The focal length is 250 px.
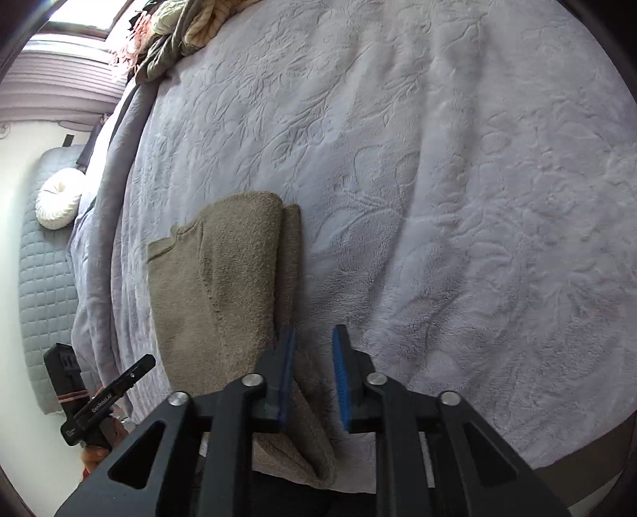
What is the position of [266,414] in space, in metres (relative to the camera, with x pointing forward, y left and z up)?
(0.066, 0.014, -0.045)

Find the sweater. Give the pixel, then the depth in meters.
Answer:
(223,278), 0.172 meters

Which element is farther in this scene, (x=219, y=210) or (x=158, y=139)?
(x=158, y=139)

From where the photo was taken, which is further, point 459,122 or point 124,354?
point 124,354

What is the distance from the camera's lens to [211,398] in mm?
71

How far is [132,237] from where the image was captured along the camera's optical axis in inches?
16.59

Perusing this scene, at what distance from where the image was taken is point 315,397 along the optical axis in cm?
17.5

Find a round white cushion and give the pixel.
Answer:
[59,198]

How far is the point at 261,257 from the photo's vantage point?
16.4 centimetres

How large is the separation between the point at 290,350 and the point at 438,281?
99 mm

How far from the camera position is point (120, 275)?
0.473 metres

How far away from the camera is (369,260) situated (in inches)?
6.43

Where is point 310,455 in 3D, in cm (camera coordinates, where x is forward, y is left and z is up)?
(14.6, 0.1, -13.9)

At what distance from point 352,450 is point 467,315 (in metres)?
0.142

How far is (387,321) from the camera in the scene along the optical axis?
155 millimetres

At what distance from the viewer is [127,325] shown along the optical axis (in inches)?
18.24

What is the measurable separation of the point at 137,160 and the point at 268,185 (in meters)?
0.483

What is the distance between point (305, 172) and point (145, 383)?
0.573 metres

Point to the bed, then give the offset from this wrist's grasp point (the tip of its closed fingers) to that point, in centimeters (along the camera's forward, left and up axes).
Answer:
[272,119], offset (8.6, 4.2, 19.2)

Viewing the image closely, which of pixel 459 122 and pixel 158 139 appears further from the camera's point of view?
pixel 158 139
